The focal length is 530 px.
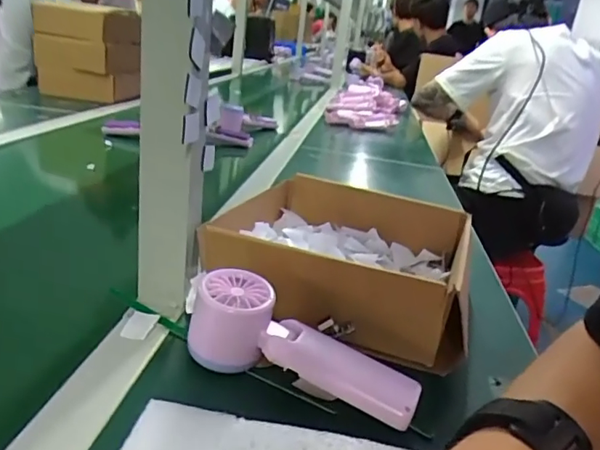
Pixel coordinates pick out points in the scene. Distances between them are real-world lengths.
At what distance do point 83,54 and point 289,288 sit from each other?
98.0cm

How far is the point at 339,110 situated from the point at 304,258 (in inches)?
43.64

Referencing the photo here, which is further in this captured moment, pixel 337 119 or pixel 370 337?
pixel 337 119

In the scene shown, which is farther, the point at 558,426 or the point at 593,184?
the point at 593,184

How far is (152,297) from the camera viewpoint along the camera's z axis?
43.5 centimetres

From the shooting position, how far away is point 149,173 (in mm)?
401

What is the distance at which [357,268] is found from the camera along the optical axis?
393 mm

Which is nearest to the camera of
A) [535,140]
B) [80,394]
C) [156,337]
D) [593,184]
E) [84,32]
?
[80,394]

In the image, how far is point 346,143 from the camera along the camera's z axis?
4.689ft

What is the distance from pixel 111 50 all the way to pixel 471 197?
92.6 centimetres

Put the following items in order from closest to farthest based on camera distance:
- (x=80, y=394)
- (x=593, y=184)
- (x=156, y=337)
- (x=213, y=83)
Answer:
(x=80, y=394) → (x=156, y=337) → (x=593, y=184) → (x=213, y=83)

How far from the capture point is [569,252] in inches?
86.99

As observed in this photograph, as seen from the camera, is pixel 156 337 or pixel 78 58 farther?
pixel 78 58

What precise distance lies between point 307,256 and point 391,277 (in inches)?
2.58

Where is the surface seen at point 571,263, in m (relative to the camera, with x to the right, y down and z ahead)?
(1.158, 0.166, 2.243)

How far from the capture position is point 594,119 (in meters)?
1.450

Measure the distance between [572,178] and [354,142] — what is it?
0.584 meters

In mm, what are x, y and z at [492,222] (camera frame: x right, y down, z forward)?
(495, -7, 1349)

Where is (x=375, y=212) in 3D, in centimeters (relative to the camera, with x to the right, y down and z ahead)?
(8.8, -1.5, 61.2)

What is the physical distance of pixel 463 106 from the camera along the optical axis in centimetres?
150.4

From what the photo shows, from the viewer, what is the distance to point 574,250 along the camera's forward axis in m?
2.214

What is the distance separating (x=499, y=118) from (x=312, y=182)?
103.4 centimetres

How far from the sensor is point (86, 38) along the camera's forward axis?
3.693ft
